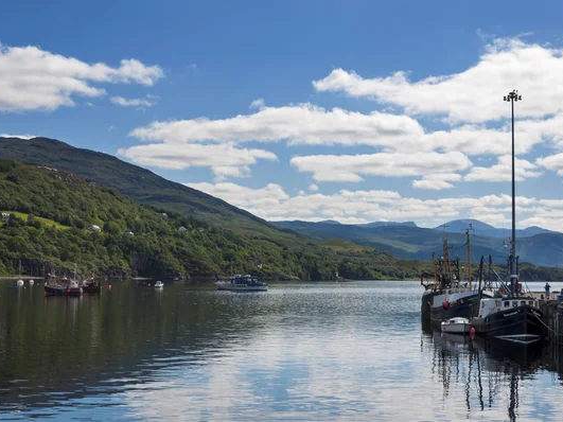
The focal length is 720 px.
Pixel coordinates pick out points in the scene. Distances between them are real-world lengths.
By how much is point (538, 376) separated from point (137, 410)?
37.7 m

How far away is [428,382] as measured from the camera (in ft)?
205

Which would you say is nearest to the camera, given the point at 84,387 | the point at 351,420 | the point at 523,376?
the point at 351,420

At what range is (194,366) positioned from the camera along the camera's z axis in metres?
69.1

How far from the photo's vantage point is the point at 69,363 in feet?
227

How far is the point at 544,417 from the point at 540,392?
9807mm

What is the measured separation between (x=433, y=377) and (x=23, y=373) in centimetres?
3607

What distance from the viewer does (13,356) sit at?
2876 inches

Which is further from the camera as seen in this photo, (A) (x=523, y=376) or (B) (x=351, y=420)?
(A) (x=523, y=376)

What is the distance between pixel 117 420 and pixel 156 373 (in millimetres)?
18690

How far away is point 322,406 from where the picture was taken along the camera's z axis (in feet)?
165

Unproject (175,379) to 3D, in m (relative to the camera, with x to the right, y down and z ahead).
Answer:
(-8.97, 14.22, 61.12)

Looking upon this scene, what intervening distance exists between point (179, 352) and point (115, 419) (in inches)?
1360

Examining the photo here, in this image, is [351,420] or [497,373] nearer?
[351,420]

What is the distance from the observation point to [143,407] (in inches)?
1928

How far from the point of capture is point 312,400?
5249 cm

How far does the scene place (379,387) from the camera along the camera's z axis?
5854cm

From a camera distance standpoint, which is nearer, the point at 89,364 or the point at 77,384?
the point at 77,384

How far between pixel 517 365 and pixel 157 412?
4208cm

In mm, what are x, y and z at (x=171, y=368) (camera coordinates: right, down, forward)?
(-10297, 14703, 67445)

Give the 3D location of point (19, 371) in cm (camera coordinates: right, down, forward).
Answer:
(-2303, 1412, 6359)

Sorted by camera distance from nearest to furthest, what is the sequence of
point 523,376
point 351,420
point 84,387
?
point 351,420 < point 84,387 < point 523,376

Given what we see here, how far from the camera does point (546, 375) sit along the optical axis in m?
66.5
